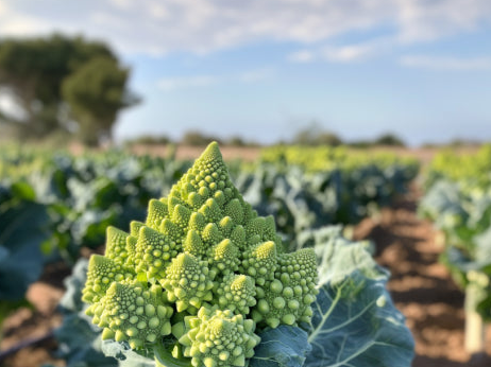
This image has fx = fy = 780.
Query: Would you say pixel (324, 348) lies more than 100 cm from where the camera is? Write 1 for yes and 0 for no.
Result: 0
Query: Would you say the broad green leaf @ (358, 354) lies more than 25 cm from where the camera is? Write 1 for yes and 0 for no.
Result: 1
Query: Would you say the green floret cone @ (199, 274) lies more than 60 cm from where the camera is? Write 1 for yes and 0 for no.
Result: 0
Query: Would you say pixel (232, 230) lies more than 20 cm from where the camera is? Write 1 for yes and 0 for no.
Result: 1
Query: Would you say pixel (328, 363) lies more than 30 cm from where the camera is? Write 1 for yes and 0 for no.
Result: 1
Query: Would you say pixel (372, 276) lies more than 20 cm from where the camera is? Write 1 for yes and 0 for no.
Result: 1
